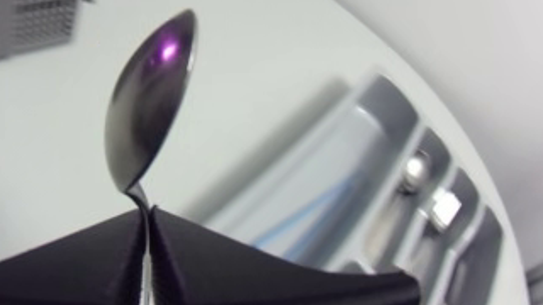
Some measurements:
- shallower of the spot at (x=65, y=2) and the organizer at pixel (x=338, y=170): The spot at (x=65, y=2).
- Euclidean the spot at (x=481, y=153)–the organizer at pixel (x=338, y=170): 486 millimeters.
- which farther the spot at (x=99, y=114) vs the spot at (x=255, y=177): The spot at (x=255, y=177).
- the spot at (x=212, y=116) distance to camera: 353 millimeters.
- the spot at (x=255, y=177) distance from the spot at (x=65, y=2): 220 millimeters.
